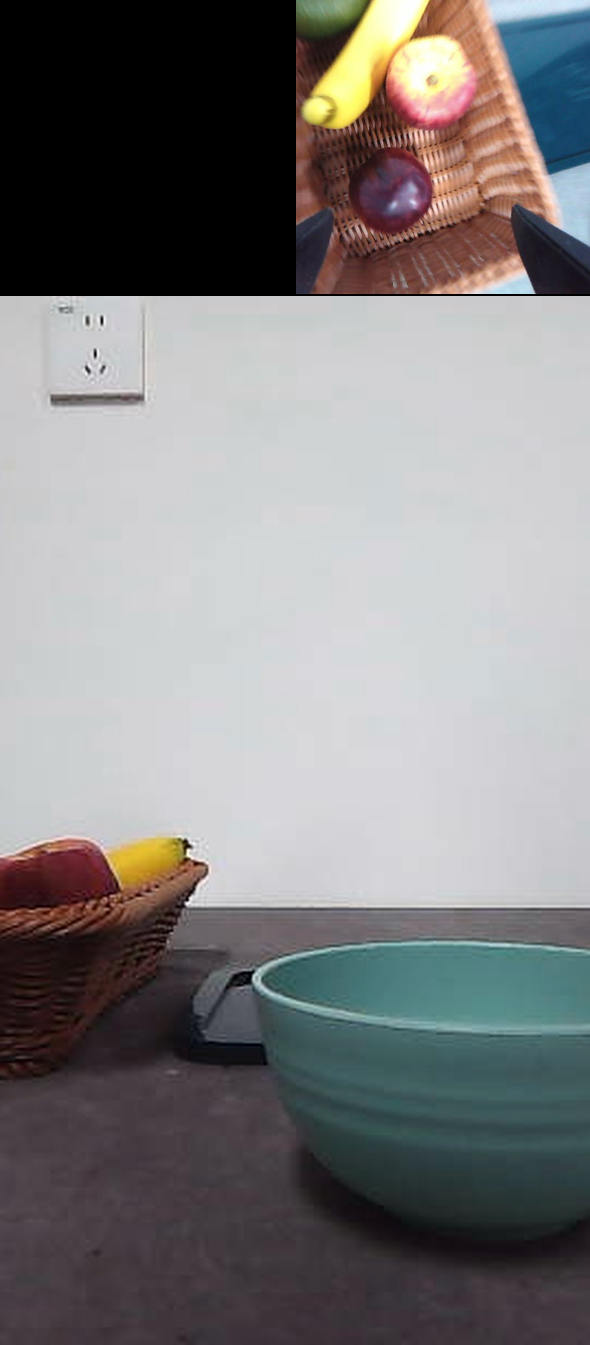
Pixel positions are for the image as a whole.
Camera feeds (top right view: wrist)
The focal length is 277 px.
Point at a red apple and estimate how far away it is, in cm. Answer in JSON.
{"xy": [431, 81], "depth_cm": 19.6}
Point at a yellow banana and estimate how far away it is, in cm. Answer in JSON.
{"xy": [364, 61], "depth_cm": 20.6}
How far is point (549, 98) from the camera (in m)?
0.293
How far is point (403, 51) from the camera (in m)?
0.199
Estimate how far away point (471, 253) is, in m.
0.207
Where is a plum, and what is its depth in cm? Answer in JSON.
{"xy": [391, 190], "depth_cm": 18.4}
